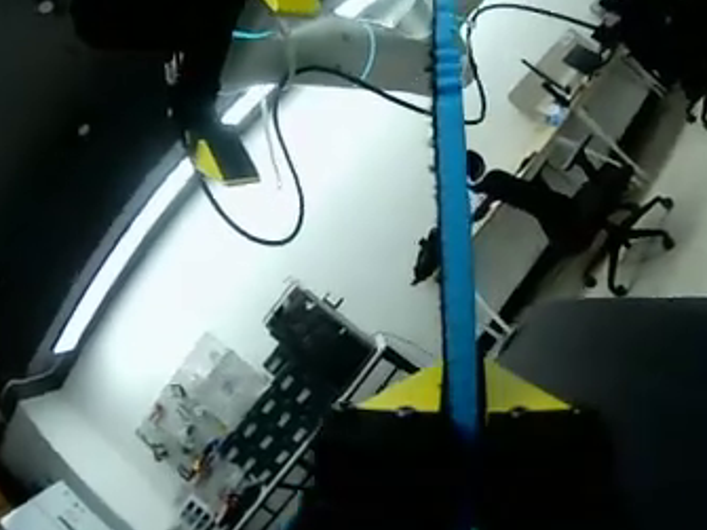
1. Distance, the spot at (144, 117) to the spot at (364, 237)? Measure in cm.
192 cm
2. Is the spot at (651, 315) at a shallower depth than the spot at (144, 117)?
Yes
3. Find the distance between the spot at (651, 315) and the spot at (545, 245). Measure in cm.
287 cm
